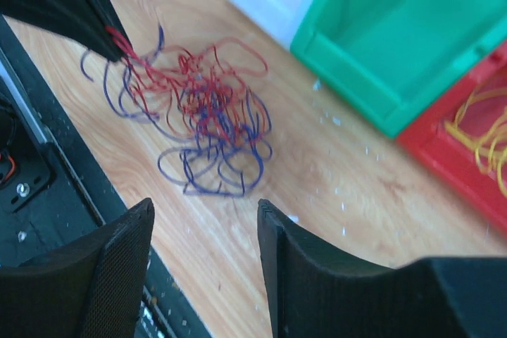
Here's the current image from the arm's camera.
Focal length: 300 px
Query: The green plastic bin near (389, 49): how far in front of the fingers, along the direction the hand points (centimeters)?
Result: roughly 18.6 centimeters
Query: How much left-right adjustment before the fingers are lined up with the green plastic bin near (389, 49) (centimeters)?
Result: 16.7 centimeters right
